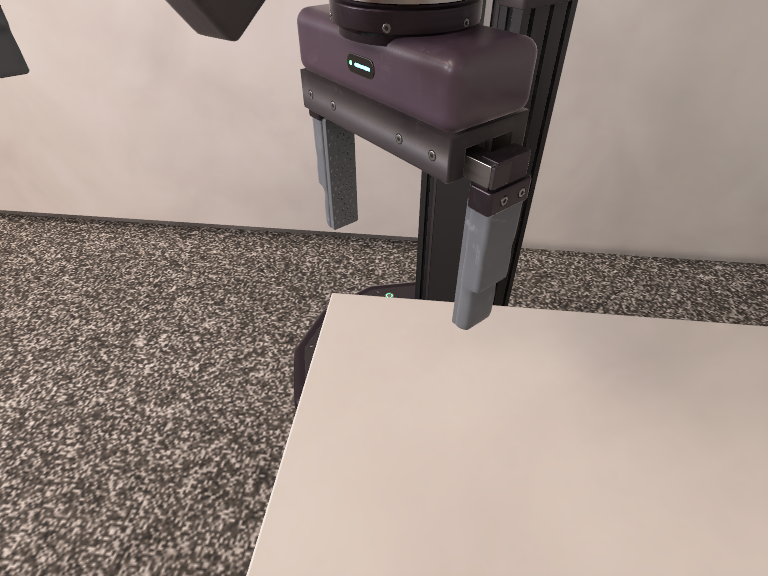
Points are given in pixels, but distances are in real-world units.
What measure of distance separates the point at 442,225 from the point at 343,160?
562 mm

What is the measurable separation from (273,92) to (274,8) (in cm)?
22.4

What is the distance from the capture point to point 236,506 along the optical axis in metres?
1.017

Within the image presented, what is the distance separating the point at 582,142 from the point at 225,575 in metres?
1.466

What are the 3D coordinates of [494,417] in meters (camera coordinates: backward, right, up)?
(-0.346, 0.081, -0.095)

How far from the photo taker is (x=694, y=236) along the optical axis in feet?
5.330

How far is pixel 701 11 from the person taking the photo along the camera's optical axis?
1210 millimetres

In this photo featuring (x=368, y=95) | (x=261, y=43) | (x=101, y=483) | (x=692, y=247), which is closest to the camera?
(x=368, y=95)

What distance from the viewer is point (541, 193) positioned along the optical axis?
5.208ft

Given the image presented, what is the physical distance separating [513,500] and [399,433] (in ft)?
0.281

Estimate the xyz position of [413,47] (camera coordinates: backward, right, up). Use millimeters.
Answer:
(-176, 11, 89)

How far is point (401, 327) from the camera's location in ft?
1.366

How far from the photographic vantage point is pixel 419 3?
6.79 inches

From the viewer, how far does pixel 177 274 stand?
1618mm

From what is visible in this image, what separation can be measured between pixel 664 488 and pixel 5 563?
3.905 ft

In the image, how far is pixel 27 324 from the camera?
1435 mm

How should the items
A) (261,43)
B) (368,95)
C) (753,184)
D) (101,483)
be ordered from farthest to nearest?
(753,184)
(261,43)
(101,483)
(368,95)

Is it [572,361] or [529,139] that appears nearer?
[572,361]

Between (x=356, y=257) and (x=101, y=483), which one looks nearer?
(x=101, y=483)

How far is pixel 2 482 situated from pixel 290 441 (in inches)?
44.03

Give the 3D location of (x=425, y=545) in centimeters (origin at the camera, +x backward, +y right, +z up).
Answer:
(-27.9, 2.4, -15.2)

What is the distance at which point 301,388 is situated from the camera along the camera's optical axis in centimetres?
93.4

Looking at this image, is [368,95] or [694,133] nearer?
[368,95]
